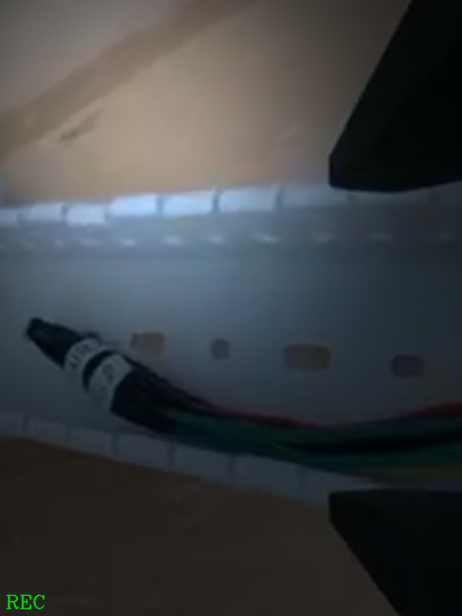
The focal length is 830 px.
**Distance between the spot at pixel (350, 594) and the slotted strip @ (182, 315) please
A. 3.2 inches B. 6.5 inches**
A. 3.2 inches

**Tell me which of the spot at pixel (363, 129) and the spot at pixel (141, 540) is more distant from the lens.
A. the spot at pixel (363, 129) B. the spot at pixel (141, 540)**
B. the spot at pixel (141, 540)

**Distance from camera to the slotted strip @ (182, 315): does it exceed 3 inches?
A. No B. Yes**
B. Yes

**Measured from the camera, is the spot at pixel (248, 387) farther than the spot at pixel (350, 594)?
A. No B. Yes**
B. Yes

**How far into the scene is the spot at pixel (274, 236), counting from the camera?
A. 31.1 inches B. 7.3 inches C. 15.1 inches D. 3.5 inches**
B. 7.3 inches

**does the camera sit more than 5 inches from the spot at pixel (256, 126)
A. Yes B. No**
A. Yes

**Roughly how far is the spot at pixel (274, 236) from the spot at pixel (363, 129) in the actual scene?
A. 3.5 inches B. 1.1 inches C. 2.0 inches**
A. 3.5 inches

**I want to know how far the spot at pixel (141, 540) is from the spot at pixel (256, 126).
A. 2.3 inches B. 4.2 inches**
B. 4.2 inches

